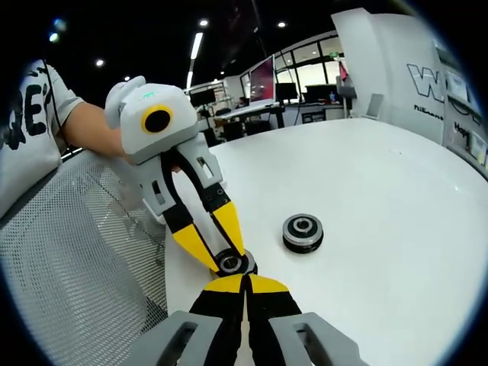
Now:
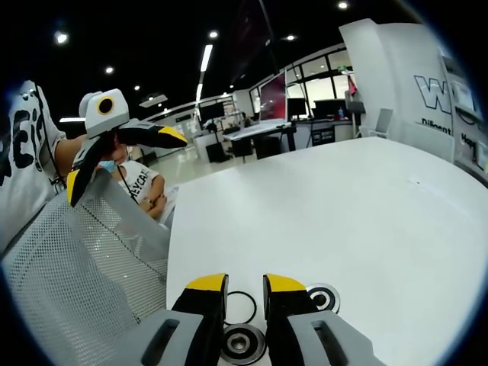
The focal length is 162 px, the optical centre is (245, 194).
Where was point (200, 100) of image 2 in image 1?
[191, 87]
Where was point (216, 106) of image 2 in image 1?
[207, 92]
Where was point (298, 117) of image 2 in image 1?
[289, 101]
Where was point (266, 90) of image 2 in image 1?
[256, 75]
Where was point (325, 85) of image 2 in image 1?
[317, 70]
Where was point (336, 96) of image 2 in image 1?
[328, 81]
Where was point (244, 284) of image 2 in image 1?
hidden
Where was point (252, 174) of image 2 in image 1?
[243, 148]
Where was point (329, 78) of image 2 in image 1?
[320, 64]
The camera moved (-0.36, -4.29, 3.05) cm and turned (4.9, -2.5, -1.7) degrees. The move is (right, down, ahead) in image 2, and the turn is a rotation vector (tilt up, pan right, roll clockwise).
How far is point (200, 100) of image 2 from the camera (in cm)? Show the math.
Same point in image 1: (191, 87)
Lens distortion: too large to triangulate
Depth ≈ 451.6 cm
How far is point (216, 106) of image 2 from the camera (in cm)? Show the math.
Same point in image 1: (207, 92)
Lens distortion: too large to triangulate
Depth ≈ 326.6 cm
